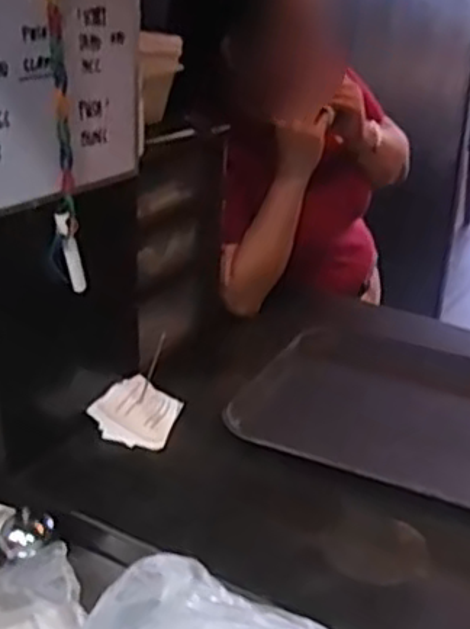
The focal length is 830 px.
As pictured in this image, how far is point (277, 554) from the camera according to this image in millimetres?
897

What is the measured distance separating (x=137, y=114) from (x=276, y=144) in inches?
12.79

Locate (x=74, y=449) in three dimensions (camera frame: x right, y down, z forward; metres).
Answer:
(-0.203, 0.171, 1.044)

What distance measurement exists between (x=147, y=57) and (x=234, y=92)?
0.181 metres

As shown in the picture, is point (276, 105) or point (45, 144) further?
point (276, 105)

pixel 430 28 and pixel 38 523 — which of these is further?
pixel 430 28

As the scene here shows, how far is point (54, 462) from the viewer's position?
1.033 m

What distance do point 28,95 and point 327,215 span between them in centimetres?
67.4

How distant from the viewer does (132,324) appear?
1.149 meters

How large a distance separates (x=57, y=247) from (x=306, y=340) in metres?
0.483

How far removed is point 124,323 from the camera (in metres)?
1.136

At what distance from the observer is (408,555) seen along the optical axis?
2.908 feet

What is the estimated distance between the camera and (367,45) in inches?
80.79

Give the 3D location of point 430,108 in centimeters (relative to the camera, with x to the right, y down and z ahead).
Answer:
(55.4, -58.2, 241.8)

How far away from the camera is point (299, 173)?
129.7cm

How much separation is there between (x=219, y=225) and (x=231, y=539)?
532 mm

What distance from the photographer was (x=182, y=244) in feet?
4.008

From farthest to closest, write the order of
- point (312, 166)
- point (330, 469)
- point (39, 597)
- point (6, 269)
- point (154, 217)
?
1. point (312, 166)
2. point (154, 217)
3. point (330, 469)
4. point (6, 269)
5. point (39, 597)

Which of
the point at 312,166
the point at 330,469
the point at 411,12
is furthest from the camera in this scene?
the point at 411,12

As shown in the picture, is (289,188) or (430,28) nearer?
(289,188)

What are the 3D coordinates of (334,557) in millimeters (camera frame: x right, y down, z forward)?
(108, 264, 892)

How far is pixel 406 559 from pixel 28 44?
654 mm

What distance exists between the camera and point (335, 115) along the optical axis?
1324 millimetres
